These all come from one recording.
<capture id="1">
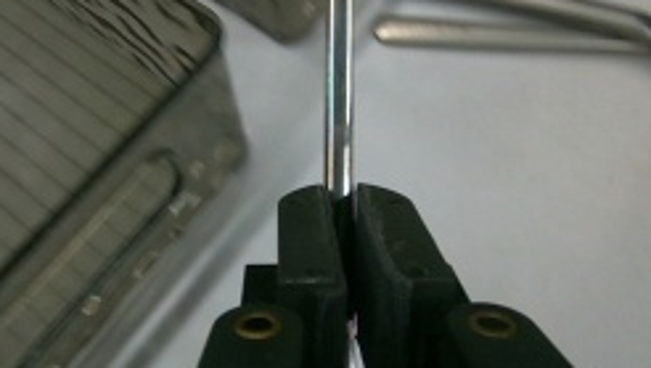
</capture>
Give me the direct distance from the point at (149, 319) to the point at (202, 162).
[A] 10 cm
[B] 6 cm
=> B
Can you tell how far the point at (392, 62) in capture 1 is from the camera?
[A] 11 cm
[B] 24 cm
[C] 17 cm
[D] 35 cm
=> B
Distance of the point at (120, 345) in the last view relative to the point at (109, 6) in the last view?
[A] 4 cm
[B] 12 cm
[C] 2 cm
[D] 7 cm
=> B
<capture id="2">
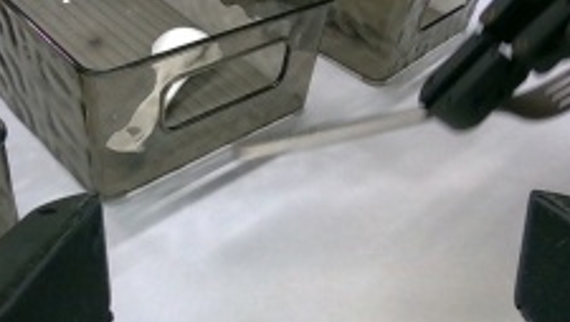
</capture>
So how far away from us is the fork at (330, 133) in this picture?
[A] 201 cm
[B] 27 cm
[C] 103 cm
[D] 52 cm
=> B
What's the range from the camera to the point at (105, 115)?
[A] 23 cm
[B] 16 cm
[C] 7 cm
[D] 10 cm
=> A
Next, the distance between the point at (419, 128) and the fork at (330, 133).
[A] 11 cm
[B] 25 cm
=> A
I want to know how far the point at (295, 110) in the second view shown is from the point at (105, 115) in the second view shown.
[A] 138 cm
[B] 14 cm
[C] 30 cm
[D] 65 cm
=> B
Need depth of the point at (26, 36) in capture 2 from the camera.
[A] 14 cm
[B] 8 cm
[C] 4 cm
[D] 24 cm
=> D
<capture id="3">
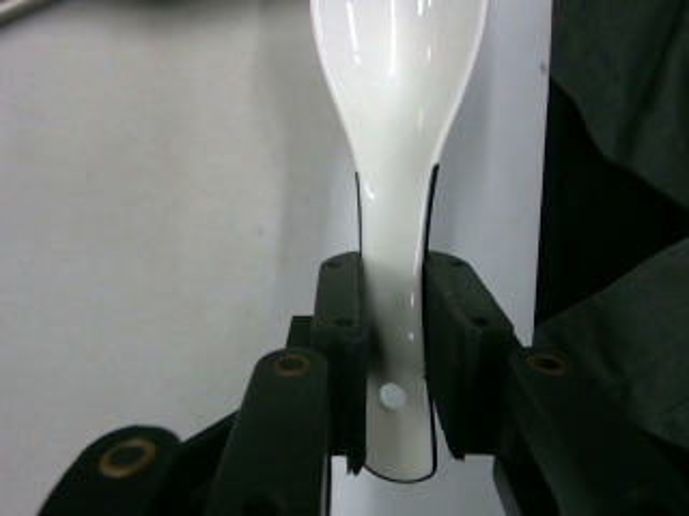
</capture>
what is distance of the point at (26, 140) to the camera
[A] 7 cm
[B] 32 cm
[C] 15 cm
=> C
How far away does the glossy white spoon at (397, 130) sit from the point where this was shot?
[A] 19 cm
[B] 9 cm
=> B
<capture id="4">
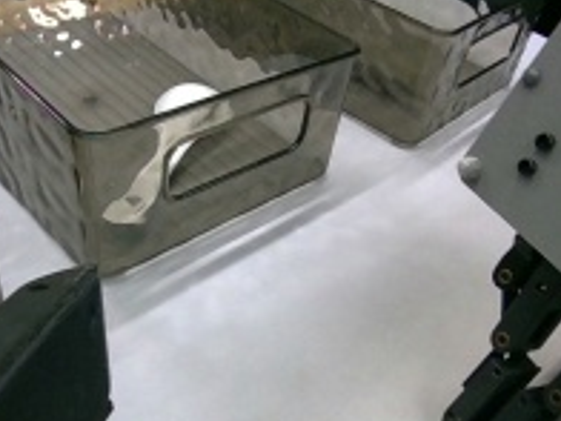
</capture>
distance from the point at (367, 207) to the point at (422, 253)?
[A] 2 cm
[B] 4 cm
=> B
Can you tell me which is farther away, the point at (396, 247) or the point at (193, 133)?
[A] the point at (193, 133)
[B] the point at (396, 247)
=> B
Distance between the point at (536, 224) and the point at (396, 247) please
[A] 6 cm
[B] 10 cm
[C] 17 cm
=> C
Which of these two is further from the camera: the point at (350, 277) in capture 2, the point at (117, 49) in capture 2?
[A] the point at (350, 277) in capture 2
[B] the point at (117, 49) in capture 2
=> B
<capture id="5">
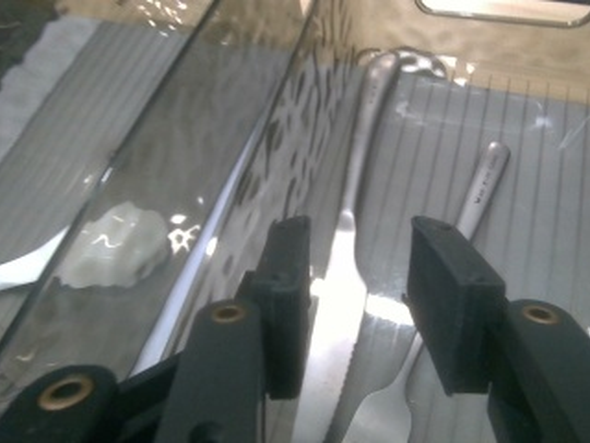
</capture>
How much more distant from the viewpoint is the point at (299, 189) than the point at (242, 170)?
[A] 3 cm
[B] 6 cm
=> B
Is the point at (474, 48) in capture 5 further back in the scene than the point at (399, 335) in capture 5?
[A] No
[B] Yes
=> B
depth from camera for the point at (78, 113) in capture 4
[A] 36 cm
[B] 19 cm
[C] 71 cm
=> A
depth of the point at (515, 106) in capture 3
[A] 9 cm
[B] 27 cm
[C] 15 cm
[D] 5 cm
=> C
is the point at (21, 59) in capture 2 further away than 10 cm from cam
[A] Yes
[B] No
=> A
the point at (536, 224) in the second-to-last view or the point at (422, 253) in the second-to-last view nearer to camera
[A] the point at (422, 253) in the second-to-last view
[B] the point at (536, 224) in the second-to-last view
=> B
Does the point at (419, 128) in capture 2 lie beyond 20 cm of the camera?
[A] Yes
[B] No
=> A
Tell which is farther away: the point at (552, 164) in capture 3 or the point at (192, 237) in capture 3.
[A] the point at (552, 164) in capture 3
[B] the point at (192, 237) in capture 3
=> A
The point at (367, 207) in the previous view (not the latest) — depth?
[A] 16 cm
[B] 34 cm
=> B
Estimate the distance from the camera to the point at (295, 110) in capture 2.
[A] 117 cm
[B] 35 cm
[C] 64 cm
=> B
